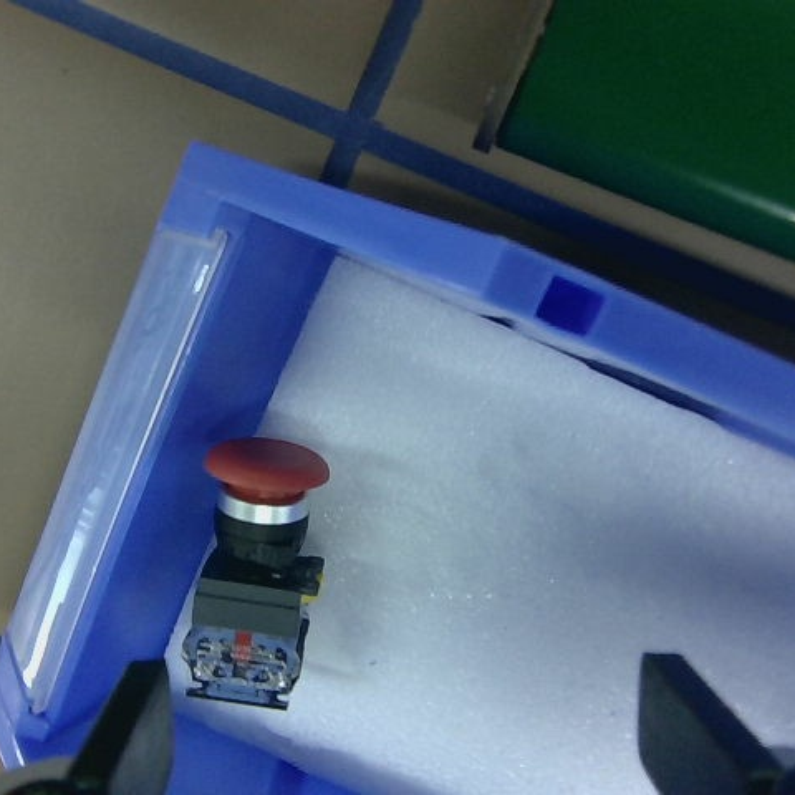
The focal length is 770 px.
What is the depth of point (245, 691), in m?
0.242
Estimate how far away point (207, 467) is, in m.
0.232
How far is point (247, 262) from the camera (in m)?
0.222
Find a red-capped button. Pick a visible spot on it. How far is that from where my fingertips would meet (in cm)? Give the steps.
Where the fingertips would meet: at (398, 675), depth ≈ 16.0 cm
Red-capped button: at (259, 471), depth ≈ 22.8 cm
Ahead = object depth − fingertip depth = 22.8 − 16.0 = 6.8 cm
Right of the fingertips ≈ -3.6 cm
Down from the fingertips ≈ -3.6 cm
Total distance = √(ahead² + right² + down²) = √(6.8² + (-3.6)² + (-3.6)²) = 8.5 cm
